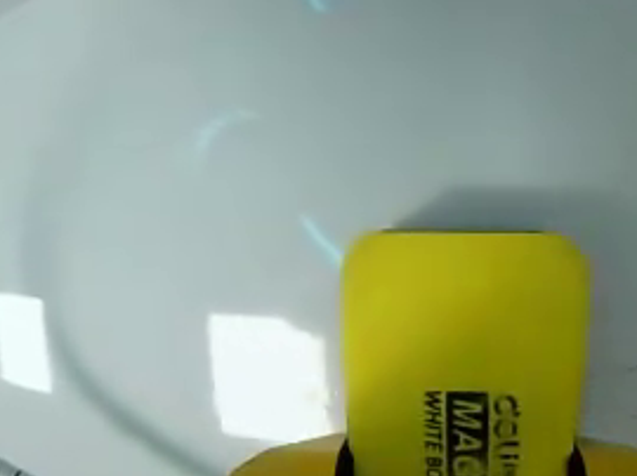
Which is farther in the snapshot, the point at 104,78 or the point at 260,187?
the point at 104,78

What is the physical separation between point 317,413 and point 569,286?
0.079 meters

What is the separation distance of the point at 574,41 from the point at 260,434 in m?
0.139

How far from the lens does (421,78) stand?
122 millimetres

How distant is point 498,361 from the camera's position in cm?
8.3

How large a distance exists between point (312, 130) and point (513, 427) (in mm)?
89

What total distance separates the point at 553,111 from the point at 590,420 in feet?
0.266

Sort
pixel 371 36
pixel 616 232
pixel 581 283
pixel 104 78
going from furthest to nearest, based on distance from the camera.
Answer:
1. pixel 104 78
2. pixel 371 36
3. pixel 616 232
4. pixel 581 283

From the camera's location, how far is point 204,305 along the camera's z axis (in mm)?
142

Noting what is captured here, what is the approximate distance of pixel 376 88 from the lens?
0.412ft

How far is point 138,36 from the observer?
0.153 metres

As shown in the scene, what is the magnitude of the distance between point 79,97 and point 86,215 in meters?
0.042

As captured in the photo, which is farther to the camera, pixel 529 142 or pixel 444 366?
pixel 529 142

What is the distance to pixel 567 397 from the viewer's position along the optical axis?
80 mm

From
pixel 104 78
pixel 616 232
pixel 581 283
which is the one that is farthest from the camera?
pixel 104 78

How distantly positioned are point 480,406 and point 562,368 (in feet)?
0.055

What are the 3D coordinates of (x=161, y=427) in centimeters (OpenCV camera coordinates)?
(-5.4, 6.0, 14.9)

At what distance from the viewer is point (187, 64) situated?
0.145 meters

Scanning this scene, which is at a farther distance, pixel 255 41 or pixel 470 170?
pixel 255 41

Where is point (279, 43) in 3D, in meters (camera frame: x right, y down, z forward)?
(-0.013, -0.055, 0.135)

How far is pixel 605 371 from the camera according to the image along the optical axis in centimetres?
10.6

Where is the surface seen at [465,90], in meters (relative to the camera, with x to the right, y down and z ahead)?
(0.036, -0.038, 0.118)

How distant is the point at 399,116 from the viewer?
12.4 centimetres
